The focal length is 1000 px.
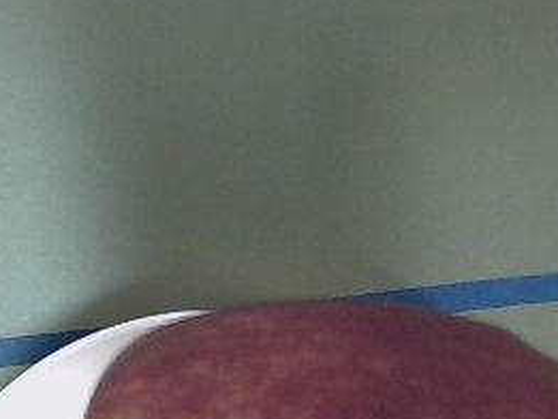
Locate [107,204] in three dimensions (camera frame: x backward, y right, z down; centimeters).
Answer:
(-32.4, -5.5, -0.2)

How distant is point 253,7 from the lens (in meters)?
0.313

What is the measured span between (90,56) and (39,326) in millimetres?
91

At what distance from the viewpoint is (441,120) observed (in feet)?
1.054

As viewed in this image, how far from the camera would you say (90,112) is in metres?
0.317

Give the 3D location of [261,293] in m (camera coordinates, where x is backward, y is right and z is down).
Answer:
(-0.332, -0.006, 0.028)

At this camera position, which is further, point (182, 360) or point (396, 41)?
point (396, 41)

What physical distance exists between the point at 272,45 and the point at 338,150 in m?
0.039

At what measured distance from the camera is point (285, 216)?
0.326 m

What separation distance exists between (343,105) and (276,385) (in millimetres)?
215

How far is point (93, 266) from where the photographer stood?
32.7 cm

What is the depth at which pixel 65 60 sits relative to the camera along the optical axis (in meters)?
0.314

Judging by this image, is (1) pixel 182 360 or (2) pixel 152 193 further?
(2) pixel 152 193

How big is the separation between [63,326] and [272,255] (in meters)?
0.074

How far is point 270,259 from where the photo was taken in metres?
0.329

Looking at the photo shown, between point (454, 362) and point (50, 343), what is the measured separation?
0.238 m

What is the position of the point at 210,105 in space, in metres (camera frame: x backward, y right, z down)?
(-0.318, -0.022, -0.033)

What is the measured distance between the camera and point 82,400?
32.8cm

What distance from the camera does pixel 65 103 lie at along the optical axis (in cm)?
31.7

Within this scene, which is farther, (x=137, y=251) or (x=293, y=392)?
(x=137, y=251)
